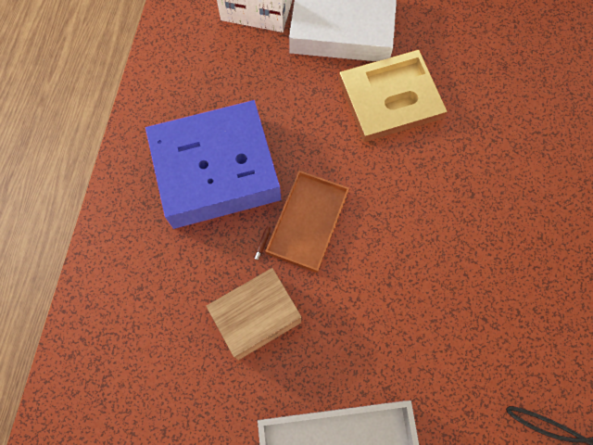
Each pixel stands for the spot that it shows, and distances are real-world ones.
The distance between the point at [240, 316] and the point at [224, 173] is 19.8 centimetres.
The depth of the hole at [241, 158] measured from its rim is 2.4 centimetres.
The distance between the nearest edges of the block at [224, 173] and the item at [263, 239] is 3.5 centimetres.
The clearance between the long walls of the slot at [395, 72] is 3.1 centimetres.
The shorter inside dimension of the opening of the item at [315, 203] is 7.3 centimetres.
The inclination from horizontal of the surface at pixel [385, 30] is 0 degrees.
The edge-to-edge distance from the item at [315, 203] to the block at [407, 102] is 8.3 centimetres.
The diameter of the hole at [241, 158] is 1.6 centimetres.
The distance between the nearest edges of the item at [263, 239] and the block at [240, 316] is 3.1 centimetres.
